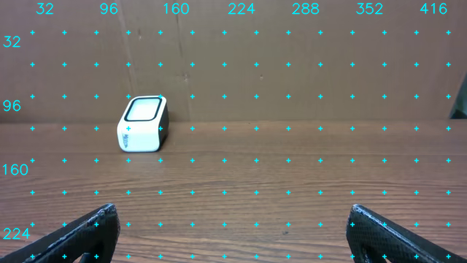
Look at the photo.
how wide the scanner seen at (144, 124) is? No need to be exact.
0.11 metres
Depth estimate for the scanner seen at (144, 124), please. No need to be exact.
0.50 metres
